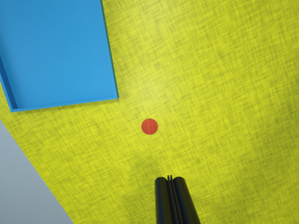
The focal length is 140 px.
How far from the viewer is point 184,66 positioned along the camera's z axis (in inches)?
7.73

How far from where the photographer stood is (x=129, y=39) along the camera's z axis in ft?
0.624

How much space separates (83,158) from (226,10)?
0.298m

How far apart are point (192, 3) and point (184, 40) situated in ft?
0.146

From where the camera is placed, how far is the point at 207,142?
21.9 centimetres

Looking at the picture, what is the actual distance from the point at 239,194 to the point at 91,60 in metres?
0.321

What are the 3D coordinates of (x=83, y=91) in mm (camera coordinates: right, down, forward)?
(-96, -30, 202)

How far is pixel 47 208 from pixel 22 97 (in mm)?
1646

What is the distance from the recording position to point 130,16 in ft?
0.606

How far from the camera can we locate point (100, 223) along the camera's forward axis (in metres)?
0.253

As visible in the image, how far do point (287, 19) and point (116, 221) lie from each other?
1.339ft

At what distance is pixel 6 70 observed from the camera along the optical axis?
0.645ft

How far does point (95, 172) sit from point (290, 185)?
12.95 inches

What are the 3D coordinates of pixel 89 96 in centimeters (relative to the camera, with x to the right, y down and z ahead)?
(-8.8, -2.3, 20.3)

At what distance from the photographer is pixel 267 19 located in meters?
0.184

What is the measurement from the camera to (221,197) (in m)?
0.239

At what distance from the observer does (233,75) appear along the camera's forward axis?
19.9 cm

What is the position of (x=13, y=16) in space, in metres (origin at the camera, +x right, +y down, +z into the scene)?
(-0.179, -0.125, 0.183)
